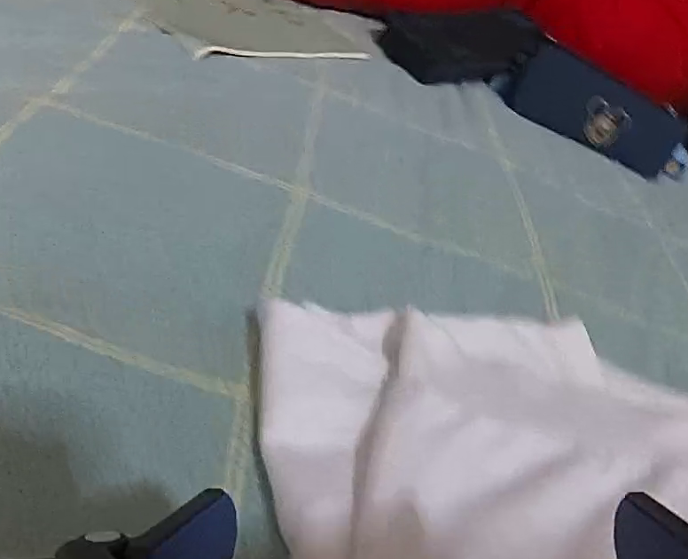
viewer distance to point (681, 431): 32.6 centimeters
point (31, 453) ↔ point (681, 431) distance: 31.8 centimeters
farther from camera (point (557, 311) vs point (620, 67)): point (620, 67)
